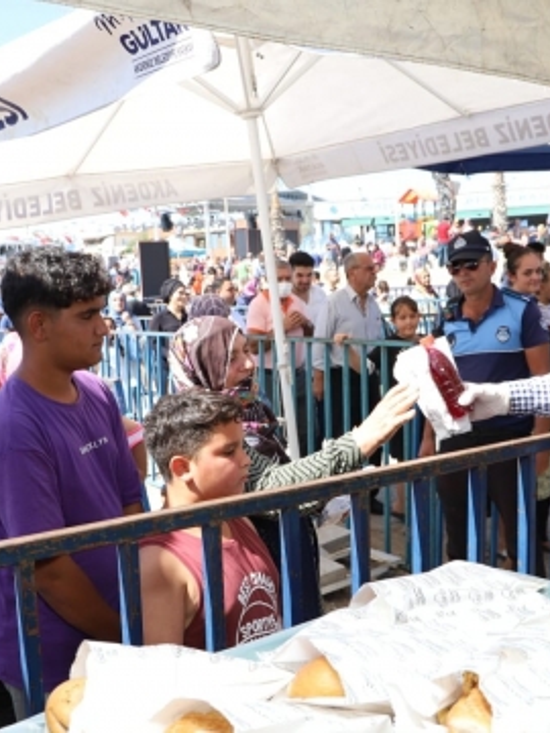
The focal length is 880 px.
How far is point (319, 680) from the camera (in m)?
1.271
